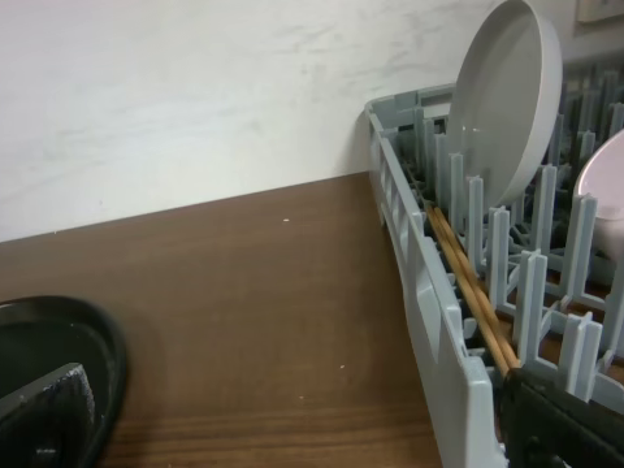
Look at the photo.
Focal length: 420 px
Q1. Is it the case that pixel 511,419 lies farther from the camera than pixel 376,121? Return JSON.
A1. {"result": false}

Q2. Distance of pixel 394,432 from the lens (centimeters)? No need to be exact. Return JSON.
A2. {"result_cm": 27}

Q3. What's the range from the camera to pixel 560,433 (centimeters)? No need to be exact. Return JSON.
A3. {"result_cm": 8}

